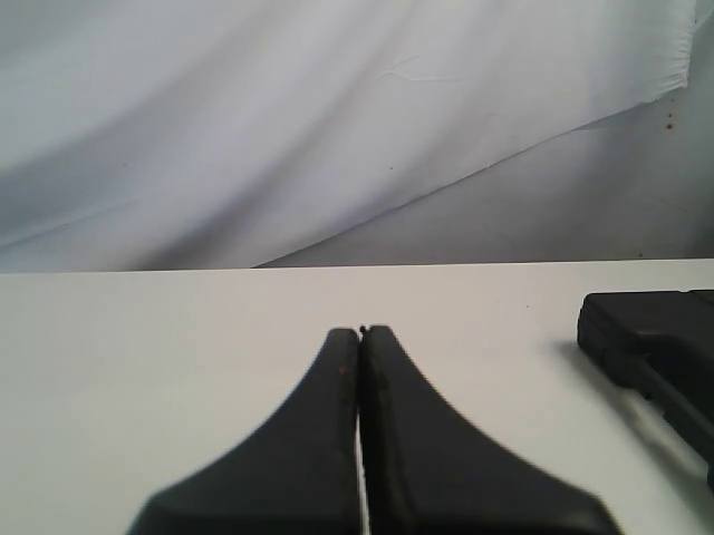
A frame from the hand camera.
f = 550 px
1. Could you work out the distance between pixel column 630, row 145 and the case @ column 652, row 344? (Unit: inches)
About 27.0 in.
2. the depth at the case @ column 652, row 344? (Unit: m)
Roughly 0.467 m.
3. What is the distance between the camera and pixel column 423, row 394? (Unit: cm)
Approximately 8.7 cm.
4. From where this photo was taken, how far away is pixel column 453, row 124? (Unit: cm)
That's 93.8 cm.
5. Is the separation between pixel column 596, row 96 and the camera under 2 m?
yes
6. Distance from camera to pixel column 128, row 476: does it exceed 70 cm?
no
